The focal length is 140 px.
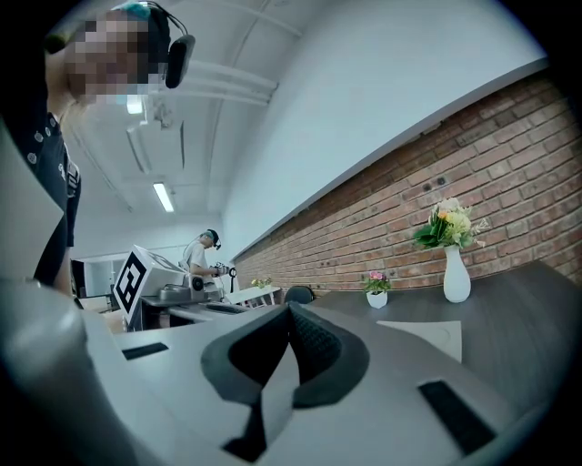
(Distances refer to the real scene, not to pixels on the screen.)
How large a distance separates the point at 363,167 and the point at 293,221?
76.0cm

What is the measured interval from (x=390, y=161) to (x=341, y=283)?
790 mm

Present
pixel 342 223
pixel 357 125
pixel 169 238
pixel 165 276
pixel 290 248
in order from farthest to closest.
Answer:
pixel 169 238 → pixel 290 248 → pixel 342 223 → pixel 357 125 → pixel 165 276

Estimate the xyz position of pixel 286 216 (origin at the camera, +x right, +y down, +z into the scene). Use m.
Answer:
(-0.030, -0.158, 1.147)

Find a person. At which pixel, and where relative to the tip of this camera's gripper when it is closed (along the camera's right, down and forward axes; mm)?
[201, 249], offset (-900, 98, 1150)

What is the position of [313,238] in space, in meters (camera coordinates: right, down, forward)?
(0.179, 0.031, 1.073)

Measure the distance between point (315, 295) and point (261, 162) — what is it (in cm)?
145.0

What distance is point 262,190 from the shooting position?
1.45m

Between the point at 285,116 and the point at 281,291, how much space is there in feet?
5.89

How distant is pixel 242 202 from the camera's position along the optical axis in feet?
6.81

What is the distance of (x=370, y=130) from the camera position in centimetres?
49.8

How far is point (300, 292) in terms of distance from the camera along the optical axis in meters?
1.19

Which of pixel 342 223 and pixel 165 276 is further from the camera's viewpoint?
pixel 342 223

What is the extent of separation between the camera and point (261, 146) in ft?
4.51

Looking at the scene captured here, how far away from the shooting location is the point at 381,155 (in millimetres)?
536

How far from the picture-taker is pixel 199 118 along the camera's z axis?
134.5cm

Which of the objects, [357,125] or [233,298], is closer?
[357,125]

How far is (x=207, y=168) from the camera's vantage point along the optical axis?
2266 millimetres
